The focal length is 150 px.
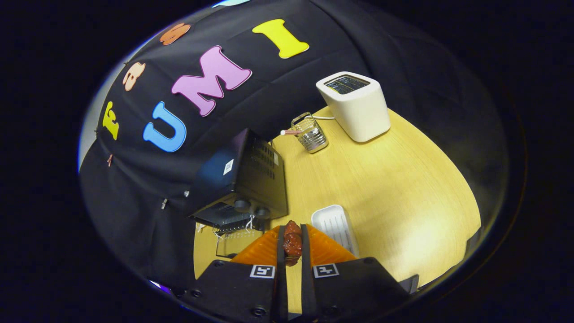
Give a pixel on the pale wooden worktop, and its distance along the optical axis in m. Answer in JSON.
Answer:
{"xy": [385, 188], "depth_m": 0.260}

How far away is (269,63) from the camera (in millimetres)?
502

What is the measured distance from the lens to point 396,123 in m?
0.320

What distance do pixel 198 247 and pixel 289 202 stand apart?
0.710m

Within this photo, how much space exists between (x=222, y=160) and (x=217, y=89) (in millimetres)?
474

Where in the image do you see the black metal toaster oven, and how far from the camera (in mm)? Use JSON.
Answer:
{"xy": [251, 179], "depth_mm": 315}

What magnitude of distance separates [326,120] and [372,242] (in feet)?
1.592

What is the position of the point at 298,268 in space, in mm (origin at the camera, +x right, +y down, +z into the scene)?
(17, 262, 258)

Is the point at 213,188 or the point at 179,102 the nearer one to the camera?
the point at 213,188

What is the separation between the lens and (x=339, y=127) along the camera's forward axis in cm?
45.9

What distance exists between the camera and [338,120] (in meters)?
0.431

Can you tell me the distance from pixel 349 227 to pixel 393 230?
92mm

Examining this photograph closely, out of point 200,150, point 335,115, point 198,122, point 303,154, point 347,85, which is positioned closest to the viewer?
point 347,85

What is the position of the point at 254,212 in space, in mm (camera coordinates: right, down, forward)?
(-87, 123, 326)

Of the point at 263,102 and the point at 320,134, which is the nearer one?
the point at 320,134

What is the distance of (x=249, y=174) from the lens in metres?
0.317

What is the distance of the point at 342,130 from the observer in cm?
43.9

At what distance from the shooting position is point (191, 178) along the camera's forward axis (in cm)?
87.3

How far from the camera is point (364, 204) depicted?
0.894 feet
